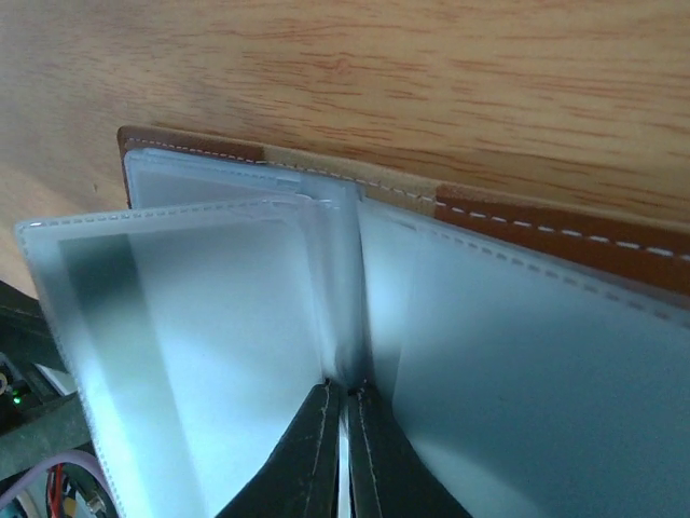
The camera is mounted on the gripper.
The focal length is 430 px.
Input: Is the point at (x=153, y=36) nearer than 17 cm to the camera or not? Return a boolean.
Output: True
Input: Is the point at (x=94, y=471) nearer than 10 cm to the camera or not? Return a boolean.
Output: False
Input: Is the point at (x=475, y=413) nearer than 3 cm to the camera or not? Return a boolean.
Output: False
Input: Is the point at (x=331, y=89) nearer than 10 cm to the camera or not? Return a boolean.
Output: True
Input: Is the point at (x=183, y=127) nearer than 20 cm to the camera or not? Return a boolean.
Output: True
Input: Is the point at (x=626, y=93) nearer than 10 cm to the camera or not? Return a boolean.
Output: True
